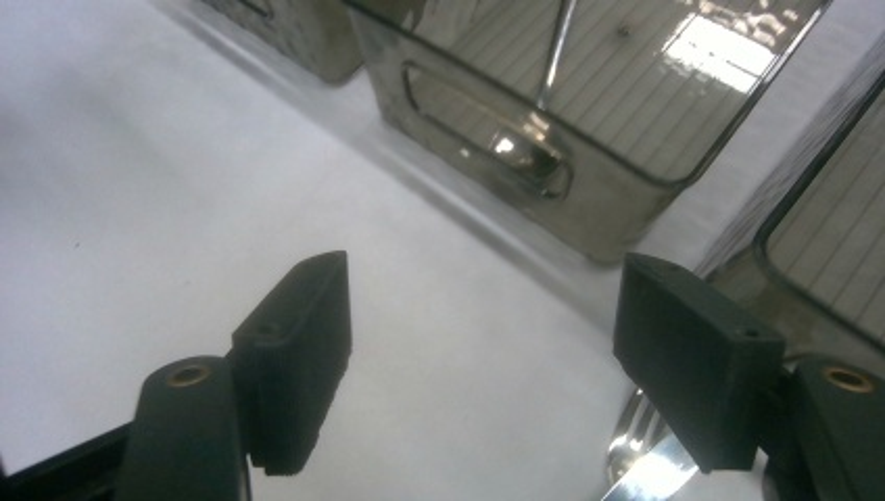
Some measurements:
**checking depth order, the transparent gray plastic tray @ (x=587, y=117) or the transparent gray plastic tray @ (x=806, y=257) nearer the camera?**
the transparent gray plastic tray @ (x=806, y=257)

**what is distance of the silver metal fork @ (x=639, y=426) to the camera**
181 millimeters

